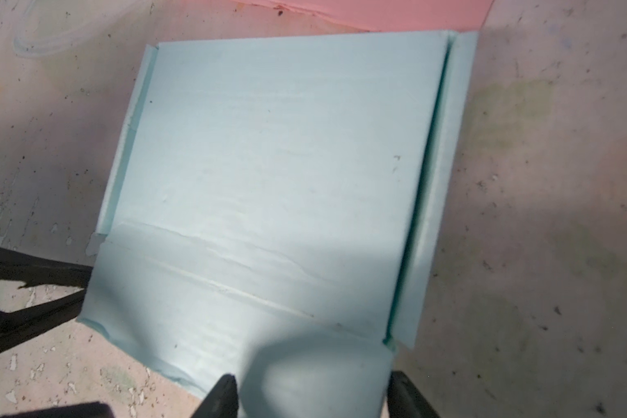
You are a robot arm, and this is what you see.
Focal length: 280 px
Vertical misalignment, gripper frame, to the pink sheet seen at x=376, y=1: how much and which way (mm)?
The up/down offset of the pink sheet seen at x=376, y=1 from the tool axis, in the end effector's frame, is 123 mm up.
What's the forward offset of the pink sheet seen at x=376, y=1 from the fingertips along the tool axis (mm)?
The approach-axis offset between the TCP and the pink sheet seen at x=376, y=1 is 123 mm.
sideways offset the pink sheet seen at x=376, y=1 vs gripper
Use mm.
Lining my fingers up with the pink sheet seen at x=376, y=1 takes a sideways move of 39 mm right.
